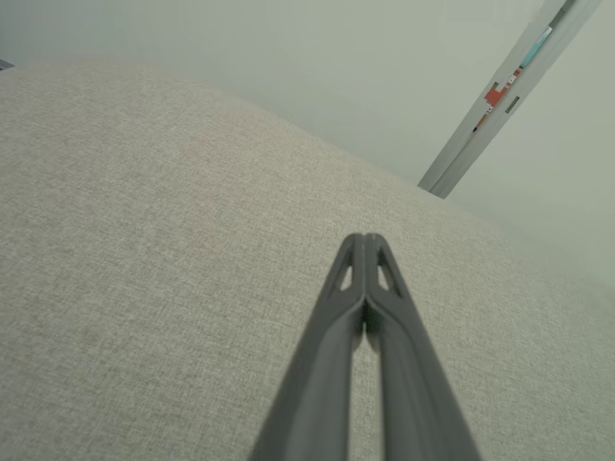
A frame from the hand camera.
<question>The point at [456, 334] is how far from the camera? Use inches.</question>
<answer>Its depth is about 10.3 in.</answer>
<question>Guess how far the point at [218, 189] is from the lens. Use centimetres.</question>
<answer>I'd estimate 28.4 cm.</answer>
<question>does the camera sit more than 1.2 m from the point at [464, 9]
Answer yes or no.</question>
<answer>no</answer>
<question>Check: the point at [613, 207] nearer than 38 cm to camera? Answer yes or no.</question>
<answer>no</answer>
